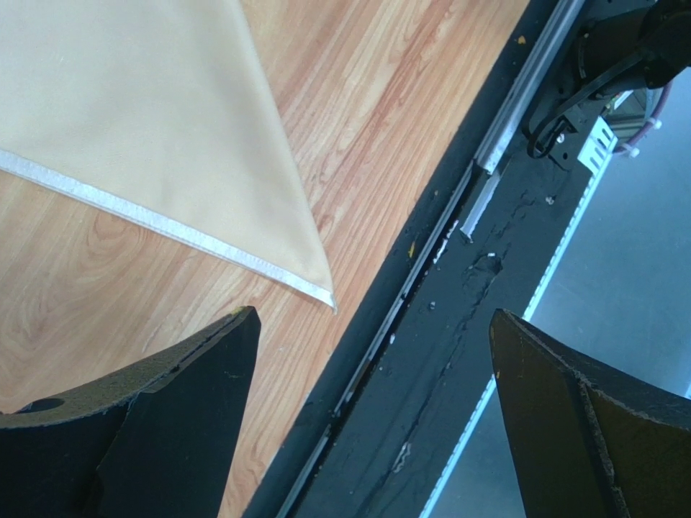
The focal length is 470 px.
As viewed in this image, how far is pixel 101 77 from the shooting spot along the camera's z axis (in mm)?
260

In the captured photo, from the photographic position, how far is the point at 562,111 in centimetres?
39.2

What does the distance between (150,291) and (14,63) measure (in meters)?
0.134

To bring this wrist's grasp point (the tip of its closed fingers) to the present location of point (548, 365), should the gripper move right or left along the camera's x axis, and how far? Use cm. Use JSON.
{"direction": "right", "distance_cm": 3.4}

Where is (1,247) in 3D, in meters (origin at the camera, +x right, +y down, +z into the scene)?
(-0.179, -0.006, 0.253)

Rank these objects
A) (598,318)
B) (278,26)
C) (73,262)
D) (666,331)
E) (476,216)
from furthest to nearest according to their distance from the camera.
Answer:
(666,331), (598,318), (476,216), (278,26), (73,262)

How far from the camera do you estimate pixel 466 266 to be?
387 millimetres

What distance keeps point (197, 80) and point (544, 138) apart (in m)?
0.283

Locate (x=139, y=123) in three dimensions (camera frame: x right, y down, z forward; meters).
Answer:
(-0.116, -0.076, 0.271)

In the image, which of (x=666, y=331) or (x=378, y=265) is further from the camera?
(x=666, y=331)

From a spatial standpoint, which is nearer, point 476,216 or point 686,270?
point 476,216

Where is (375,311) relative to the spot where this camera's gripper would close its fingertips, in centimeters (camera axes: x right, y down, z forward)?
(1.5, 2.2, 22.4)

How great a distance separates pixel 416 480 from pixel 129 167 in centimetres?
32.7

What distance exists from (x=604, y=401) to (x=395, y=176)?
0.939 ft

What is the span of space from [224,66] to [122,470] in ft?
0.860

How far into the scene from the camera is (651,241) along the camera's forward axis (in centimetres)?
49.6

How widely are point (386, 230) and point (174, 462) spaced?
0.277 meters

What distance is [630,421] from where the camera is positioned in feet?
0.214

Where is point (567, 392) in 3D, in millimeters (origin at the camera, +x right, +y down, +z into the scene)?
(43, 26, 86)

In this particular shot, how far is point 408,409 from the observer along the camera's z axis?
38.2 centimetres

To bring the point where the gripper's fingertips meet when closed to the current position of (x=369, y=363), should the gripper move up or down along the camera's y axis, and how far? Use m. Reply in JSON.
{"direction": "down", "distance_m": 0.063}

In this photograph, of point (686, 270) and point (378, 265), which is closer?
point (378, 265)

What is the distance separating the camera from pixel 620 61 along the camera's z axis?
35.7cm

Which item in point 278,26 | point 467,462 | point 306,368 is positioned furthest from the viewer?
point 467,462

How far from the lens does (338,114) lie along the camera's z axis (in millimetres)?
321

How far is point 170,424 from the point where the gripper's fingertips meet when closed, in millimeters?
74

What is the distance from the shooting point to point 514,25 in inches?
14.70
